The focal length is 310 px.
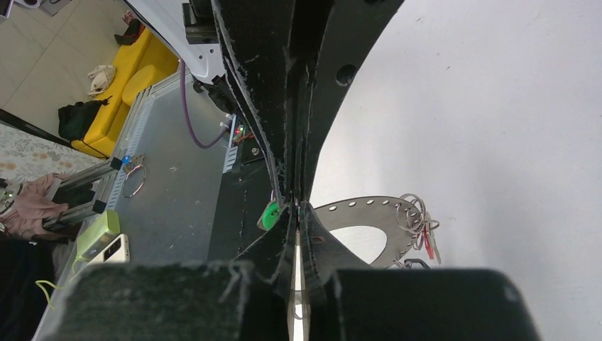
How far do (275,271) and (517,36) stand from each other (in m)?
0.496

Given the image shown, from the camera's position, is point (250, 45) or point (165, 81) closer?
point (250, 45)

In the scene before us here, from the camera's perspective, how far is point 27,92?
2.156 meters

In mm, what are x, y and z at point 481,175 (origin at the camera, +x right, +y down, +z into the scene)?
(204, 3, 346)

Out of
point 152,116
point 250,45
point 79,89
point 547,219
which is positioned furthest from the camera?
point 79,89

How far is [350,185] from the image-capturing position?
1.393ft

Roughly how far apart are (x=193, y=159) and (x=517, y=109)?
0.564m

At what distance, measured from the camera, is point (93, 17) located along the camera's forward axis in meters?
2.701

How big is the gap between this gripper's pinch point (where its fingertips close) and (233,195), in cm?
39.6

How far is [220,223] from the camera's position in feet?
1.676

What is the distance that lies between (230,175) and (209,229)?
10.2 cm

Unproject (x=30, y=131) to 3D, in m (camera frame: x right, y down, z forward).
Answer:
(-1.886, -0.287, 2.109)

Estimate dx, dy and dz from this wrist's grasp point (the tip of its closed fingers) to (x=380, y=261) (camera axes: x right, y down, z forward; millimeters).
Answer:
(91, 83, 197)

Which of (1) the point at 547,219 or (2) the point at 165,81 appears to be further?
(2) the point at 165,81

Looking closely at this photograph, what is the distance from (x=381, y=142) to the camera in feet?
1.426

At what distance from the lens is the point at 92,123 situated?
2.293m

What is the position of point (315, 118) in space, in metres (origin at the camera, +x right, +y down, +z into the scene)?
(0.006, -0.021, 0.122)

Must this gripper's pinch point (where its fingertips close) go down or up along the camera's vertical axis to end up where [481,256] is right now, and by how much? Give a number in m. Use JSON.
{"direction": "down", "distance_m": 0.067}

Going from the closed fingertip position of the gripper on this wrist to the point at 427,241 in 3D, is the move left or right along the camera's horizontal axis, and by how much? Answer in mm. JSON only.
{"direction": "right", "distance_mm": 137}

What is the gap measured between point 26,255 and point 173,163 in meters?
0.562

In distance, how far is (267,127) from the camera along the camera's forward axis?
12.1 centimetres

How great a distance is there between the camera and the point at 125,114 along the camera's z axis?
2.332 metres

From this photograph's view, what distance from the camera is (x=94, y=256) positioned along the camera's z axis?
0.641m

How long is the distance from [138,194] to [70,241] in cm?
35.5

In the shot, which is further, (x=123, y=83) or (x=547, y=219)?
(x=123, y=83)

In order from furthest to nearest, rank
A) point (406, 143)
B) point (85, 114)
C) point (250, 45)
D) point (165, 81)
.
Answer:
point (85, 114)
point (165, 81)
point (406, 143)
point (250, 45)

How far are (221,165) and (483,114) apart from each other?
0.437m
